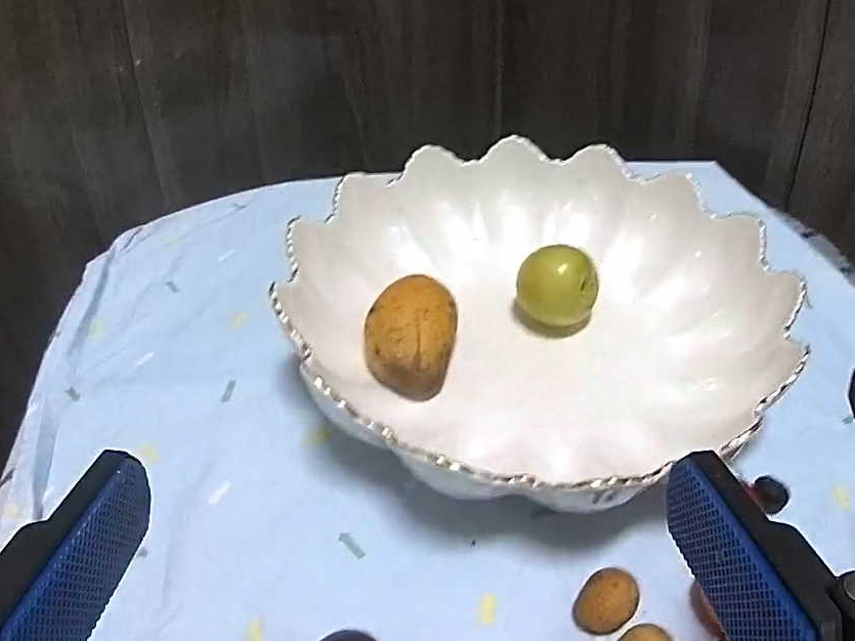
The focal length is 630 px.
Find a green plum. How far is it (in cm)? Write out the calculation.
Location: (554, 288)
Endpoints: (545, 333), (567, 245)
Apparent size = sqrt((567 - 545)^2 + (333 - 245)^2) = 91 px
Physical size: about 5.2 cm
Distance from the camera = focal length * physical size / apparent size = 630 * 5.2 / 91 = 36.0 cm
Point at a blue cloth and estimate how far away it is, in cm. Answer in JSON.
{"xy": [210, 501], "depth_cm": 27.9}
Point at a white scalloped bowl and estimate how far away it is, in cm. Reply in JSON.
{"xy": [700, 400], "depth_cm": 30.4}
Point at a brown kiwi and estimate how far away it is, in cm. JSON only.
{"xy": [413, 337], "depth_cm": 32.2}
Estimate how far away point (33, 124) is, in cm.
43.1
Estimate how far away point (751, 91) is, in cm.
50.7
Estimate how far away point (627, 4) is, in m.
0.573
